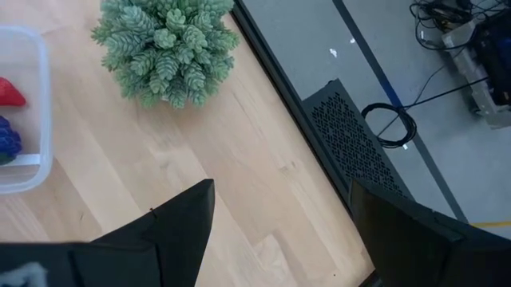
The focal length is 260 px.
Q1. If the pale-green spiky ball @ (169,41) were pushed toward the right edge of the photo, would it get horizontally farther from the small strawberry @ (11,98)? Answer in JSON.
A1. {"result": "yes"}

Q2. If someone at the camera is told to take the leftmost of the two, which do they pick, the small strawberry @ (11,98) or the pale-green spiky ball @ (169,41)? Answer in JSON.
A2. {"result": "the small strawberry"}

